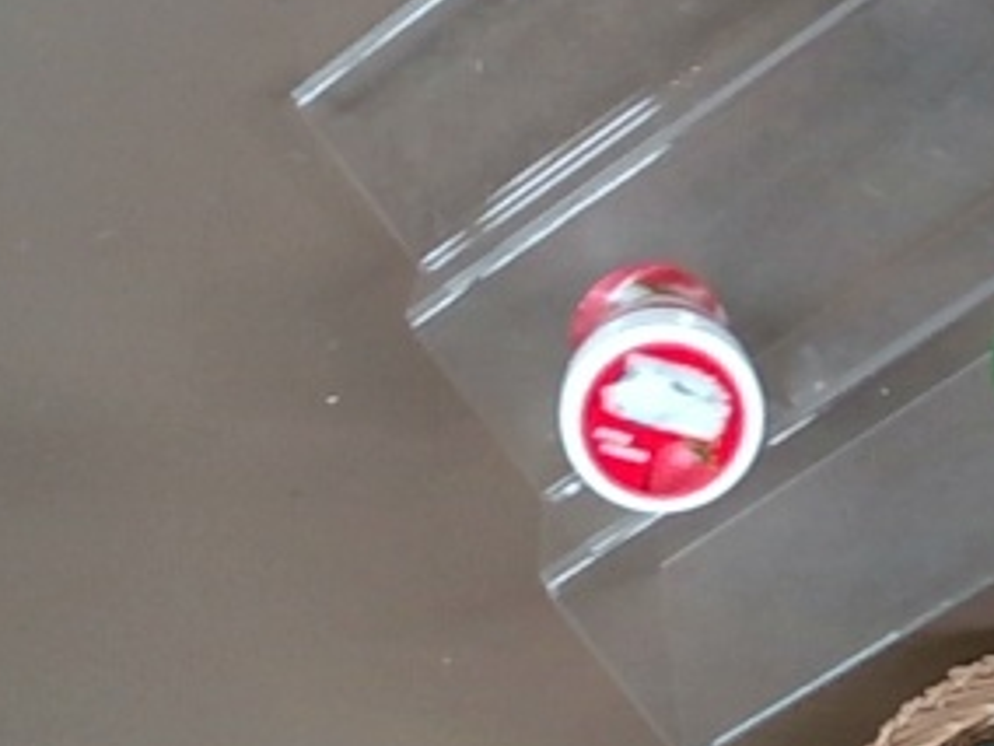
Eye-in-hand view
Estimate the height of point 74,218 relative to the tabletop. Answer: 0.0 cm.
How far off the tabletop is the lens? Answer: 51.6 cm.
